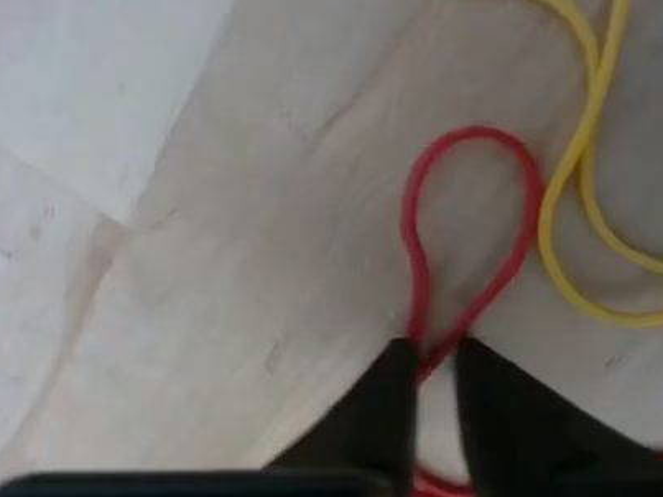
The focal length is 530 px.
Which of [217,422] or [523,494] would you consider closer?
[523,494]

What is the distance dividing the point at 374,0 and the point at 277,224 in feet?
0.14

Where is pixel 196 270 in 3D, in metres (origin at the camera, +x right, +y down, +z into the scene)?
(-0.026, 0.004, 0.108)

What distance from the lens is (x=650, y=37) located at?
3.12 inches

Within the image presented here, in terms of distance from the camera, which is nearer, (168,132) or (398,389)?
(398,389)

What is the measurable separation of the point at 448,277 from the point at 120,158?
0.07 m

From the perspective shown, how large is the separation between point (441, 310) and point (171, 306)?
55 mm

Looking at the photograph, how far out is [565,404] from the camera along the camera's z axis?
0.07 meters

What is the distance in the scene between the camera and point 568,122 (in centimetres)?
8.5

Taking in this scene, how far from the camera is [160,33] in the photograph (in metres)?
0.09

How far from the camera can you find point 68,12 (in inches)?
3.79

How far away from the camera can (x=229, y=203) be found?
102mm

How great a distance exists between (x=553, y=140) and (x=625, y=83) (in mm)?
14

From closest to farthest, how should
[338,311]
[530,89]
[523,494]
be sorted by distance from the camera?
[523,494]
[530,89]
[338,311]

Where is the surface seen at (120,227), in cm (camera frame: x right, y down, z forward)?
(-4.1, -0.4, 10.8)

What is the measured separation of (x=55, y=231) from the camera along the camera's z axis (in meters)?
0.11

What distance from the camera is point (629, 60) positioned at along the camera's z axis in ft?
0.27

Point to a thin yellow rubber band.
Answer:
(589, 198)
